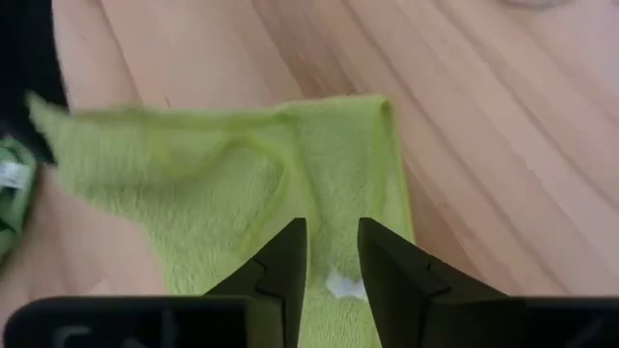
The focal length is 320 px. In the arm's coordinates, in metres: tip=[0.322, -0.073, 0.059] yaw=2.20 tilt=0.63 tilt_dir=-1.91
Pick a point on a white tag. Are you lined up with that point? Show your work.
White tag: pixel (338, 284)
Going straight down, the gripper lands at: (376, 226)
Offset right in the picture ≈ -0.021 m
Offset up in the picture ≈ -0.032 m
Picture right, in the arm's axes = (cos(yaw), sin(yaw)) = (cos(2.20), sin(2.20)) = (-0.589, 0.808)
Picture up, in the arm's axes = (-sin(yaw), cos(yaw)) = (-0.808, -0.589)
Move = offset right × picture right + offset up × picture up = -0.021 × (-0.589, 0.808) + (-0.032) × (-0.808, -0.589) = (0.038, 0.002) m
Goal = tip + move = (0.322, -0.073) + (0.038, 0.002) = (0.360, -0.071) m
Distance to move = √(0.038² + 0.002²) = 0.038 m
Lined up (within 0.02 m)? 0.038 ≥ 0.02, so no
